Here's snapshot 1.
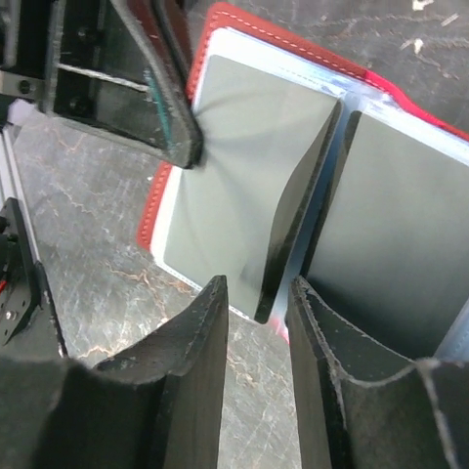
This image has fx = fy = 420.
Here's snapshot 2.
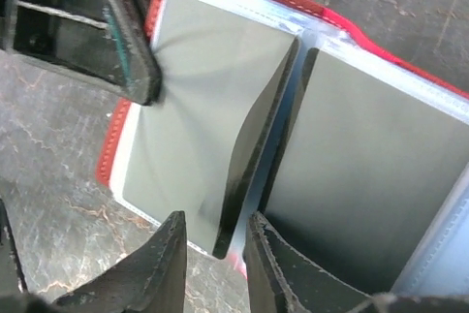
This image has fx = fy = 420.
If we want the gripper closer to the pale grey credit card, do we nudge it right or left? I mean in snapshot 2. Right
